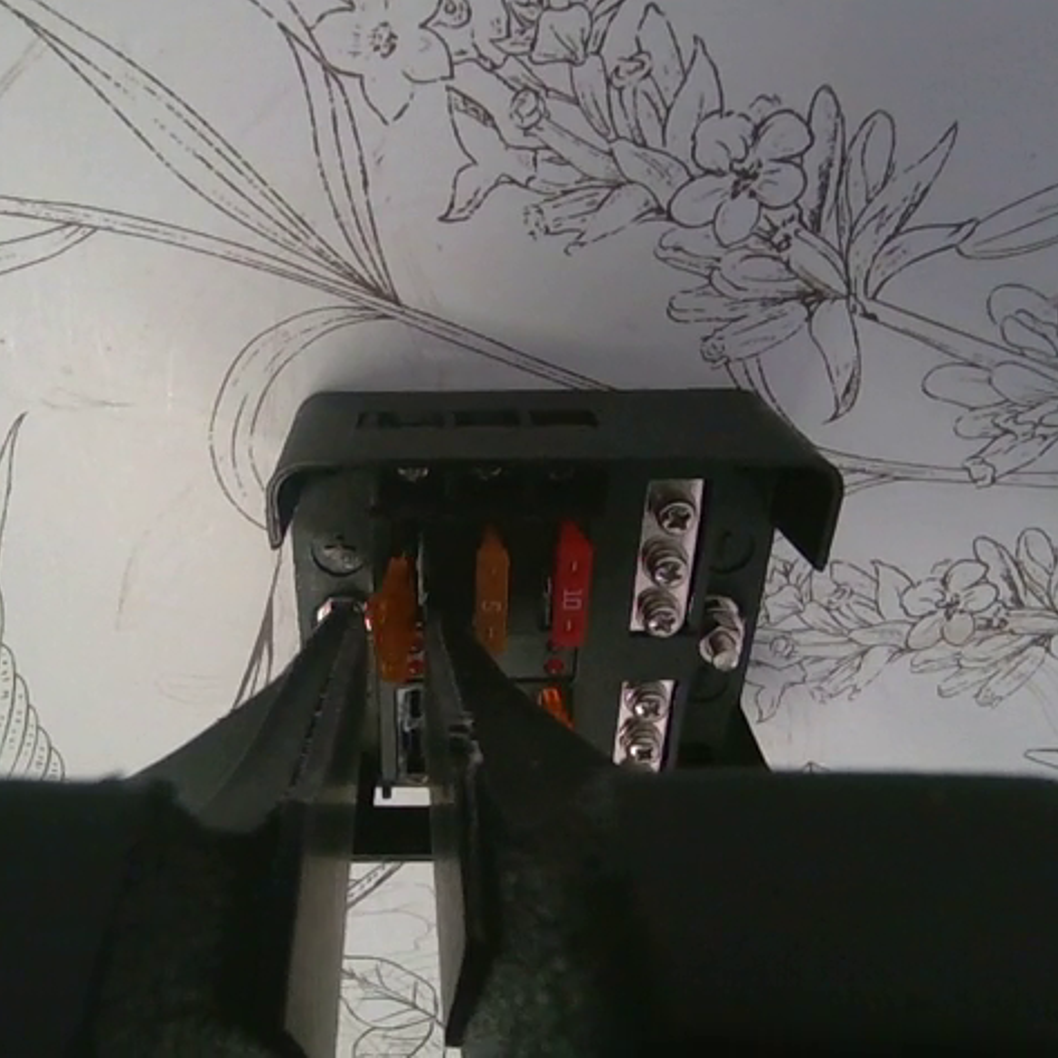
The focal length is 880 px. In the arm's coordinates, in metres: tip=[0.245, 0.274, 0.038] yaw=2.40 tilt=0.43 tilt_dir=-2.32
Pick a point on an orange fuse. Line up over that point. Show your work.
Orange fuse: pixel (493, 564)
Where the gripper would land: (373, 632)
Error right in the image ≈ 0.018 m
Error up in the image ≈ 0.015 m
Image right, in the arm's axes = (cos(yaw), sin(yaw)) = (cos(2.40), sin(2.40)) = (-0.737, 0.675)
Image up, in the arm's axes = (-sin(yaw), cos(yaw)) = (-0.675, -0.737)
Move = error right * image right + error up * image up = 0.018 * (-0.737, 0.675) + 0.015 * (-0.675, -0.737) = (-0.023, 0.001) m
New position = tip + move = (0.245, 0.274) + (-0.023, 0.001) = (0.222, 0.275) m
Length of the move = sqrt((-0.023)^2 + 0.001^2) = 0.023 m
Lined up already (within 0.02 m)? 0.023 >= 0.02, so no
